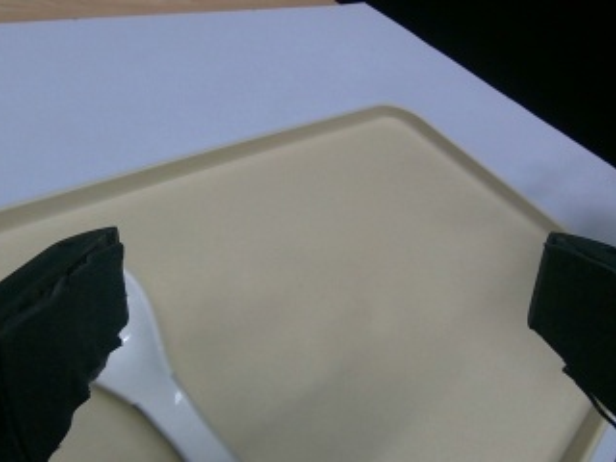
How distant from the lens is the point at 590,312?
0.077 m

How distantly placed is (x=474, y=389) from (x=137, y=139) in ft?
0.852

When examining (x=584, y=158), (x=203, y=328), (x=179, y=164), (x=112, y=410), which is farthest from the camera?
(x=584, y=158)

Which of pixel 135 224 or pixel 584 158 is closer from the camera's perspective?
pixel 135 224

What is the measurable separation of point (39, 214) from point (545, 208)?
0.383 meters

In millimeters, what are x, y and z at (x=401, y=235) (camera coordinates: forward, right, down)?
(292, 64, 3)

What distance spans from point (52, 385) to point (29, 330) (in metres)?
0.011

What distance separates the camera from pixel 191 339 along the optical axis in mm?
198

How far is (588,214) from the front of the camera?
0.385 metres

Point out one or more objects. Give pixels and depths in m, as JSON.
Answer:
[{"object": "tray", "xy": [343, 210], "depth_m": 0.291}, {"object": "spoon", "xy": [145, 370], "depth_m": 0.181}]

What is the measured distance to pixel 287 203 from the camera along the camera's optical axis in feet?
0.915

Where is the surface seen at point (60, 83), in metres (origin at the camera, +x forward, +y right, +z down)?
(0.297, -0.183, -0.109)

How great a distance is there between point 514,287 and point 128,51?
0.359m

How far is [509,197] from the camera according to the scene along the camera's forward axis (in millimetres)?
352

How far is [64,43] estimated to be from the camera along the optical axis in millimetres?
332

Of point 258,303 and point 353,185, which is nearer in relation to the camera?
point 258,303

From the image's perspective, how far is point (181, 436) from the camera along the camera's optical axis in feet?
0.555

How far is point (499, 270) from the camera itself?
0.298 meters
